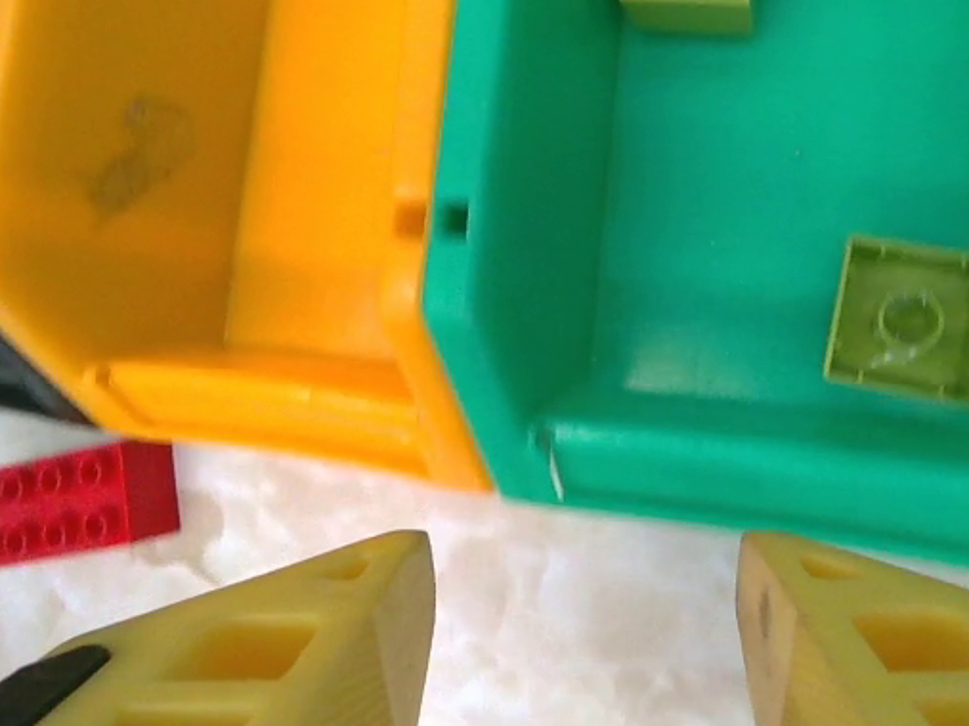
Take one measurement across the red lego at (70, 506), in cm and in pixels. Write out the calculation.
Real size ≈ 3.0 cm
Edges: (60, 454), (80, 552)
Size in pixels = √((80 - 60)² + (552 - 454)²) = 100 px
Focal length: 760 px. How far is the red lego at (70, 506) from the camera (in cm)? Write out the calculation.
Depth = focal length · real size / size in pixels = 760 · 3.0 / 100 = 22.8 cm
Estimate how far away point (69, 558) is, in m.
0.25
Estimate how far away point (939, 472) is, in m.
0.14
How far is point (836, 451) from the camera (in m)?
0.14
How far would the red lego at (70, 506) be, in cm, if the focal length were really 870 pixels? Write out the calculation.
Depth = focal length · real size / size in pixels = 870 · 3.0 / 100 = 26.1 cm
